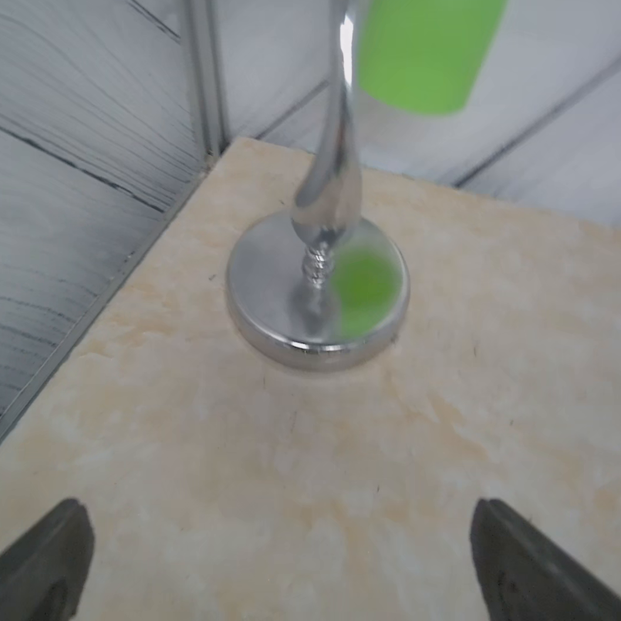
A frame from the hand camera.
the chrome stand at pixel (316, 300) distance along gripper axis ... 18.1cm.
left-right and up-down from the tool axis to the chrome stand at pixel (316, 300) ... 3.4cm right; 4.4cm down.
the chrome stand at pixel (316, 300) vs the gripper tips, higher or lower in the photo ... Higher.
